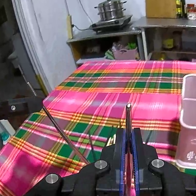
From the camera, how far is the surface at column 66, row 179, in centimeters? 7.5 centimeters.
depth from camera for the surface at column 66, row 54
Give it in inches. 60.0 inches.
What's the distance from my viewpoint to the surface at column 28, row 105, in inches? 6.7 inches.
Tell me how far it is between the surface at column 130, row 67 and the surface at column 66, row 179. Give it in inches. 23.3 inches.
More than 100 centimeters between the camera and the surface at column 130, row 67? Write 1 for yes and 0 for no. 0
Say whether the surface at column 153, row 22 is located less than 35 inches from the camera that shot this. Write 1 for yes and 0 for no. 0
